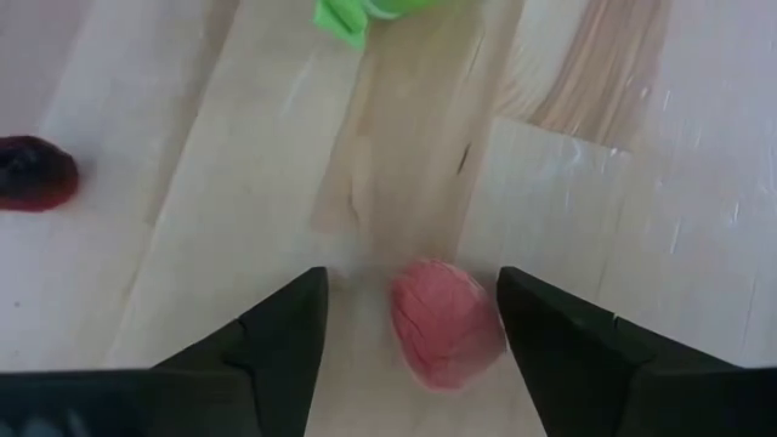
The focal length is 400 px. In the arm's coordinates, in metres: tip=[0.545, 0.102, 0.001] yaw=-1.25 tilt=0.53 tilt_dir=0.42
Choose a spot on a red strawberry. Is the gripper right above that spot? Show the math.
Red strawberry: at (39, 170)
Where the gripper would land: (424, 285)
Offset right in the picture ≈ -0.100 m
Offset up in the picture ≈ 0.029 m
Picture right, in the arm's axes = (cos(yaw), sin(yaw)) = (cos(-1.25), sin(-1.25)) = (0.315, -0.949)
Picture up, in the arm's axes = (-sin(yaw), cos(yaw)) = (0.949, 0.315)
Move = offset right × picture right + offset up × picture up = -0.100 × (0.315, -0.949) + 0.029 × (0.949, 0.315) = (-0.004, 0.104) m
Target = tip + move = (0.545, 0.102) + (-0.004, 0.104) = (0.541, 0.206) m
Distance to move = √((-0.004)² + 0.104²) = 0.104 m
Lined up (within 0.02 m)? 0.104 ≥ 0.02, so no
